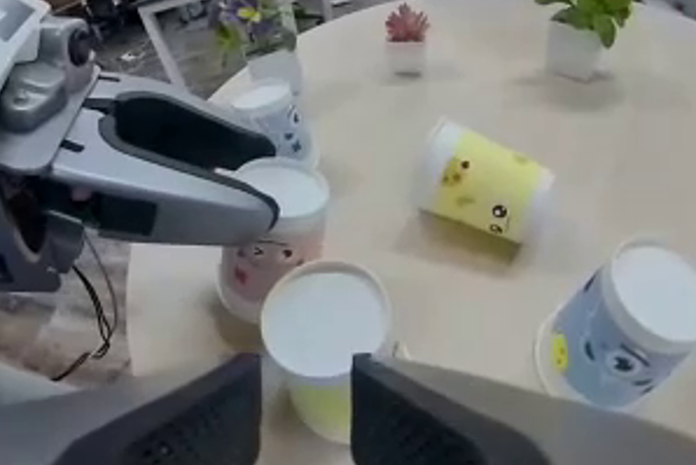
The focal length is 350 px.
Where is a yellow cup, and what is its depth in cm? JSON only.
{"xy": [475, 183], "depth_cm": 21.1}
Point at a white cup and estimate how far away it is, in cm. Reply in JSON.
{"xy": [325, 316], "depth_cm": 14.2}
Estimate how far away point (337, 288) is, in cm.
14.7
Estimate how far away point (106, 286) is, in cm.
128.9
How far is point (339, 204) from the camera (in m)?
0.301
